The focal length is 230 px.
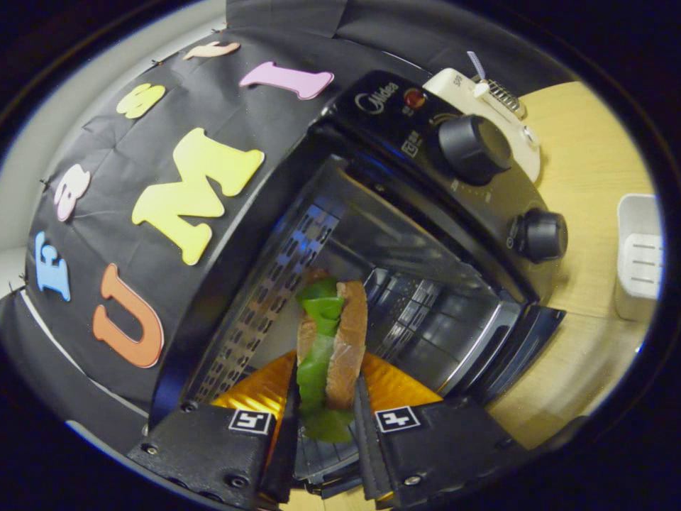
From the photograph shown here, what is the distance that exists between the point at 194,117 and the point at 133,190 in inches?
12.38

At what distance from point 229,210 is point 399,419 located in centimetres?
53.8

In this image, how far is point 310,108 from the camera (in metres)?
0.499

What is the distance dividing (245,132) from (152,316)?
621 millimetres

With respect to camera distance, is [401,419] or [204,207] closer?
[401,419]

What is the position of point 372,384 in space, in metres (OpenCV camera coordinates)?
(0.017, 0.068, 0.090)

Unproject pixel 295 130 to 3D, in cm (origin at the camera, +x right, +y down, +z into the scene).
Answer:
(-10.7, -36.8, 49.8)

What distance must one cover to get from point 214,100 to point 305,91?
291 mm

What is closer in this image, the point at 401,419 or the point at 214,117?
the point at 401,419

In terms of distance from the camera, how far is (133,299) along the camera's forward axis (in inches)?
16.40

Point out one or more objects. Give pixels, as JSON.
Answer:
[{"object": "perforated side wall", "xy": [264, 298]}, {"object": "open oven", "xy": [399, 234]}, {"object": "sandwich", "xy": [329, 348]}]

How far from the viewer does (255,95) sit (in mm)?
474

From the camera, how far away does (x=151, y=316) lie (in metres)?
0.428

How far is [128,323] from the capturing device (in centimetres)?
40.3

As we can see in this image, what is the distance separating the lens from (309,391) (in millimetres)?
88

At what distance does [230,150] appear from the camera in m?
0.479

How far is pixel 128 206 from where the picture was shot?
0.426m

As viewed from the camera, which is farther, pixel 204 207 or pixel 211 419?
pixel 204 207
